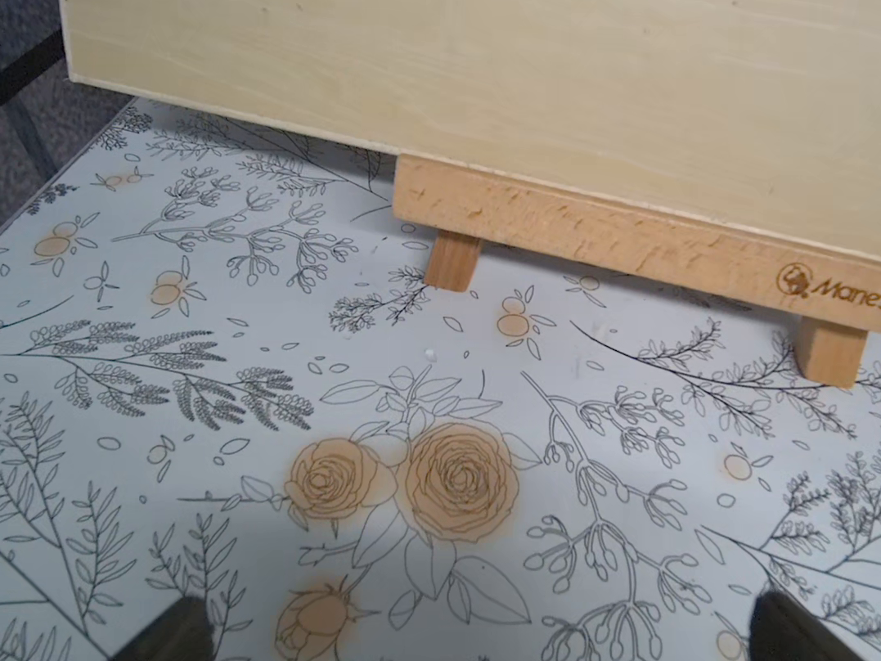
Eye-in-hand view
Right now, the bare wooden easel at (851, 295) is 15.1 centimeters from the gripper tips.
